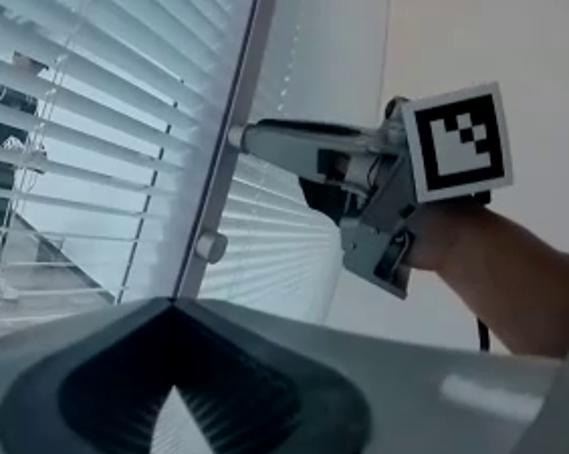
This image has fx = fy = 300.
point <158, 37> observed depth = 7.8 inches
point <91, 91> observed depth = 6.4 inches
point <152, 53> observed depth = 7.8 inches
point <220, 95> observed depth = 10.9 inches
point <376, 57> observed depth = 44.7 inches
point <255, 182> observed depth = 17.2 inches
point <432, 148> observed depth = 7.5 inches
